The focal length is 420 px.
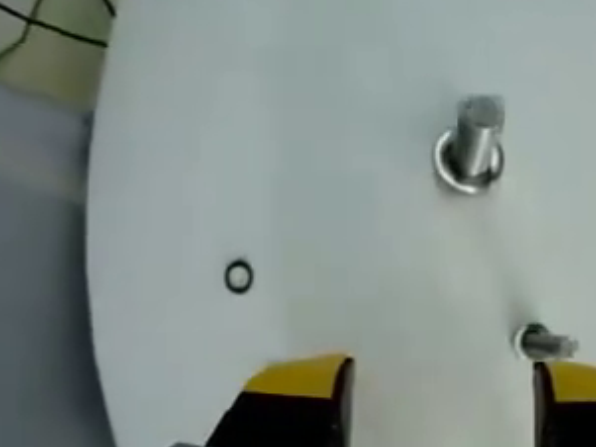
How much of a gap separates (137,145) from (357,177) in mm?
156

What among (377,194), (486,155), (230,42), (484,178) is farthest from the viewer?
(230,42)

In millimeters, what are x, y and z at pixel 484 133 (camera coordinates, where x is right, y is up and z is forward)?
(72, 35, 150)

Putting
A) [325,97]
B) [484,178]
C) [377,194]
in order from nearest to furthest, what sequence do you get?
[484,178] → [377,194] → [325,97]

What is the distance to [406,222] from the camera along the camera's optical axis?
212 mm

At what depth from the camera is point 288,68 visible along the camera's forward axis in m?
0.26

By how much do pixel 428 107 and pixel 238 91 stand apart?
4.77 inches

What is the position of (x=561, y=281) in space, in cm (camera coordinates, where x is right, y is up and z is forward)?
(13.0, -3.3, 18.1)

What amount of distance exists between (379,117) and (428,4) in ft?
0.30

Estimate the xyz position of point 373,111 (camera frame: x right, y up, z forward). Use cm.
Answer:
(4.2, 6.4, 23.2)

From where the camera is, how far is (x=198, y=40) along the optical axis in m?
0.28

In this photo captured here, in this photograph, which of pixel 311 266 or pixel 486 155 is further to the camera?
pixel 311 266

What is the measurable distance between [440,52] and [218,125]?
14.6 cm

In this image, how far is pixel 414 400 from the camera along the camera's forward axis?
190 mm

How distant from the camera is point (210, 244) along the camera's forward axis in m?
0.24

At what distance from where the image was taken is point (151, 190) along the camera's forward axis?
0.859 ft

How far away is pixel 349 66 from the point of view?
24.4cm

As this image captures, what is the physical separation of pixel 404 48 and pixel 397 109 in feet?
0.15

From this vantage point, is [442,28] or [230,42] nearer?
[442,28]

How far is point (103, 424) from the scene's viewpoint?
241 millimetres

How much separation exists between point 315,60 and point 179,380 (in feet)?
0.69

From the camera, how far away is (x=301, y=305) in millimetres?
217
